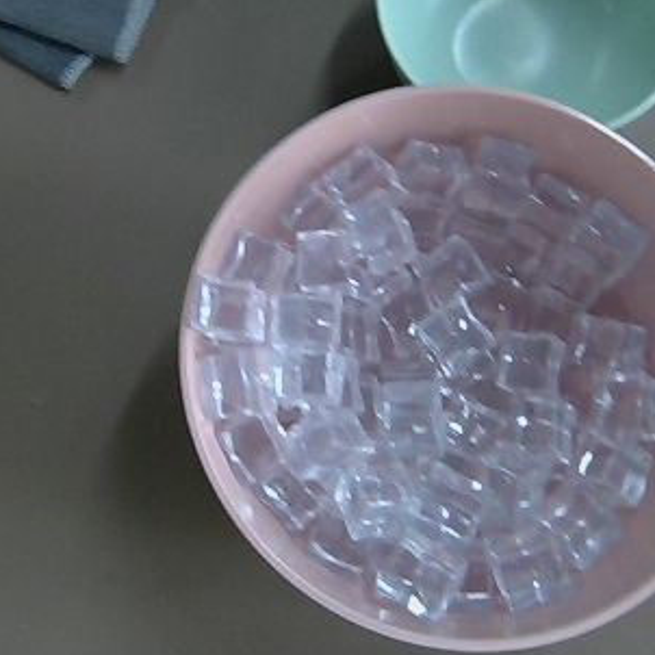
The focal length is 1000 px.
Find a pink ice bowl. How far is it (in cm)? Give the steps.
Position in the image: (465, 363)
Edges: (467, 90), (467, 651)
Apparent size = 651 − 90 = 561 px
Real size ≈ 20.0 cm
Depth = focal length × real size ÷ apparent size = 1000 × 20.0 ÷ 561 = 35.7 cm
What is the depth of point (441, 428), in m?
0.39
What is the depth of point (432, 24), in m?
0.47
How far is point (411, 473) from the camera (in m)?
0.38
